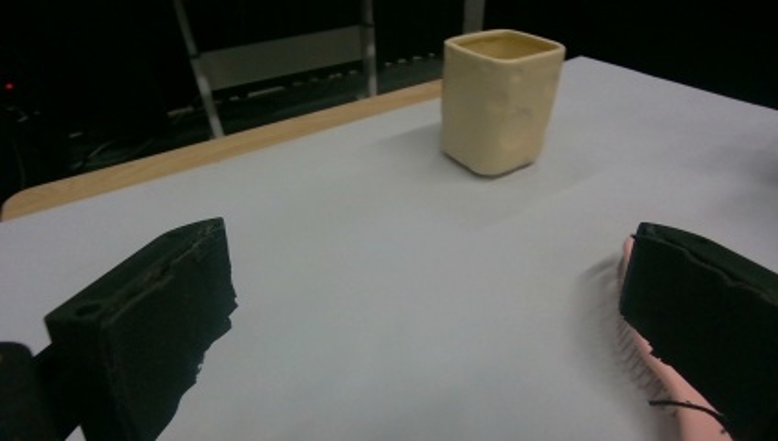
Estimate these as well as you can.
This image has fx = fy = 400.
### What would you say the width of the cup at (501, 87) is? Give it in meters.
0.100 m

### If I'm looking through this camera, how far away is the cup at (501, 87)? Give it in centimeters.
31.8 cm

